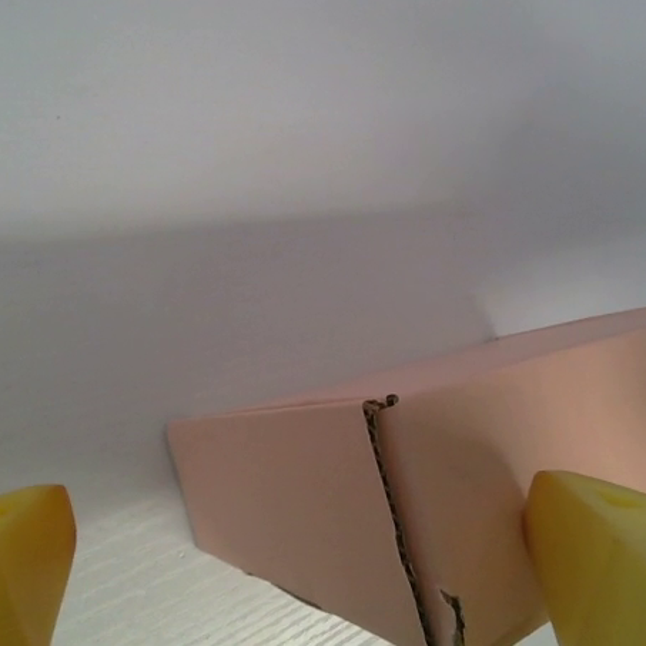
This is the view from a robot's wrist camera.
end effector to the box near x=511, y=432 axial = 0.008 m
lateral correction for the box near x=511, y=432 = Right
